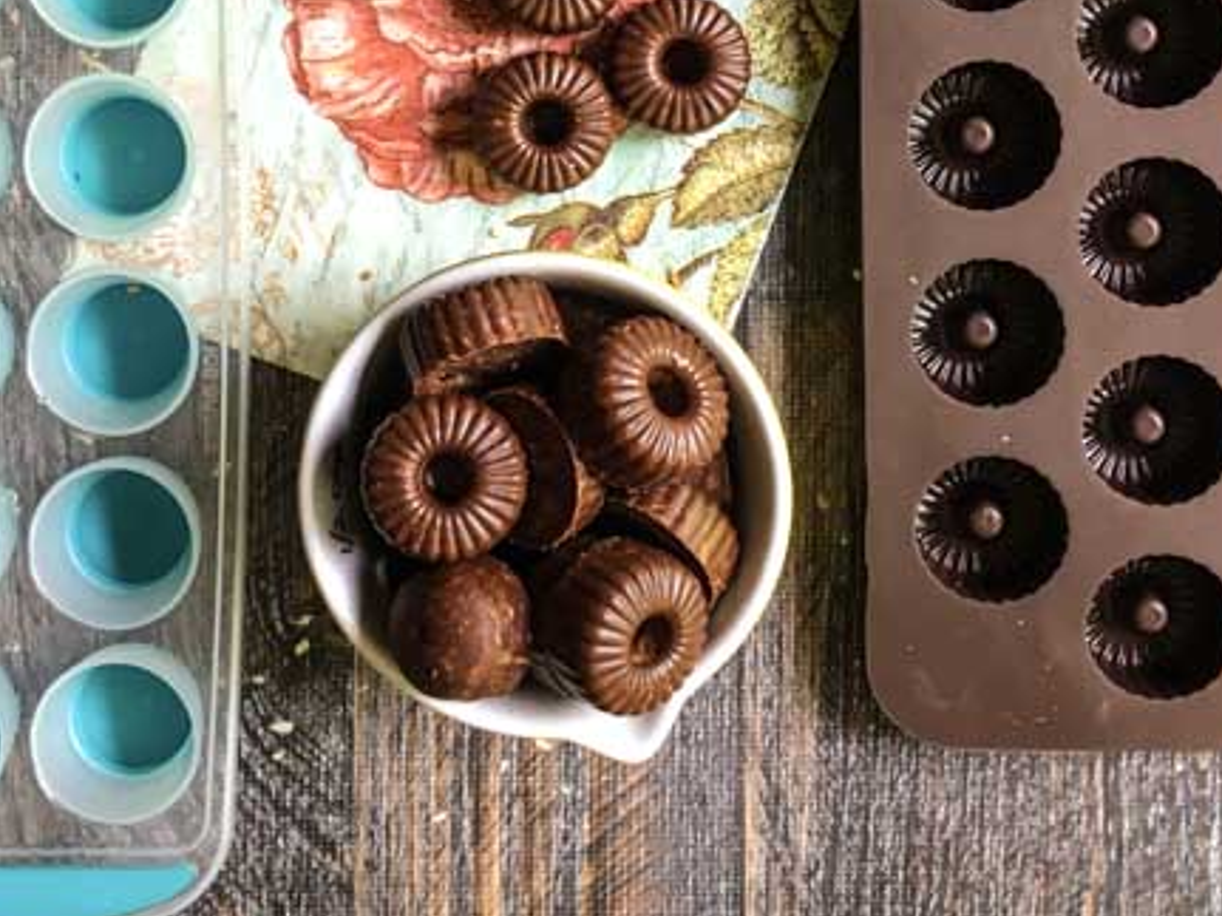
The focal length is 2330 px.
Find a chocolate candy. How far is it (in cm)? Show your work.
Pixel: (647, 404)
Opposite edges: (645, 486), (647, 319)
Apparent span = sqrt((647 - 645)^2 + (486 - 319)^2) = 167 px
Real span ≈ 2.8 cm
Depth = focal length * real span / apparent span = 2330 * 2.8 / 167 = 39.1 cm
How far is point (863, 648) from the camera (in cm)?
43.6
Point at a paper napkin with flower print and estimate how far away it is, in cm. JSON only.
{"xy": [426, 58], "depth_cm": 43.5}
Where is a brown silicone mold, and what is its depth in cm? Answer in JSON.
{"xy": [1155, 154], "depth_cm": 42.3}
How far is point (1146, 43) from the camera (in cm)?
42.1
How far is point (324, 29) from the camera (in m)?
0.434
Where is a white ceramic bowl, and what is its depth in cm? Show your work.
Pixel: (361, 557)
Opposite edges: (304, 460), (786, 551)
Apparent span = sqrt((786 - 304)^2 + (551 - 460)^2) = 491 px
Real span ≈ 8.3 cm
Depth = focal length * real span / apparent span = 2330 * 8.3 / 491 = 39.4 cm
